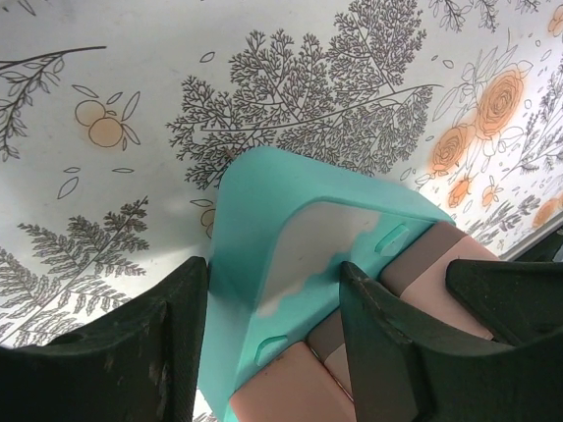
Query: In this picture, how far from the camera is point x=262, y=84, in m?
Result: 0.142m
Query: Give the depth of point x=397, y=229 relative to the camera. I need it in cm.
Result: 15.5cm
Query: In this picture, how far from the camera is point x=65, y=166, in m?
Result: 0.119m
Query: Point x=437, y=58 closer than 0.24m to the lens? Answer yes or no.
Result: yes
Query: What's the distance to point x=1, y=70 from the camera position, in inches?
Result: 3.9in
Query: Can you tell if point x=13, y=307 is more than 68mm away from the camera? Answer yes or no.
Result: yes
